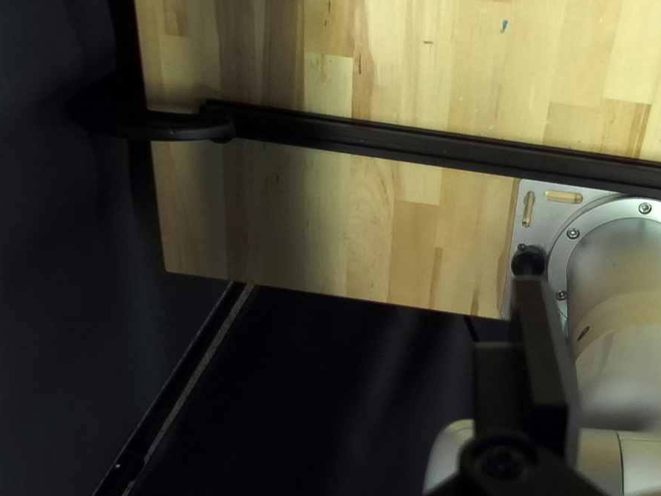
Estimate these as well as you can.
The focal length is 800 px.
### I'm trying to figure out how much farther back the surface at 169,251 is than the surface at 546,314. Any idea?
Close to 0.573 m.

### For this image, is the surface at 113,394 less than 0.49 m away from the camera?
No.

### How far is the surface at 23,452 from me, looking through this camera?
Looks like 0.662 m.

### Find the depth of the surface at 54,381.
Looks like 0.692 m.

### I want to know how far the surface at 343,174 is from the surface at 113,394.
Approximately 0.333 m.

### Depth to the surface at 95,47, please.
Somewhere near 0.692 m.

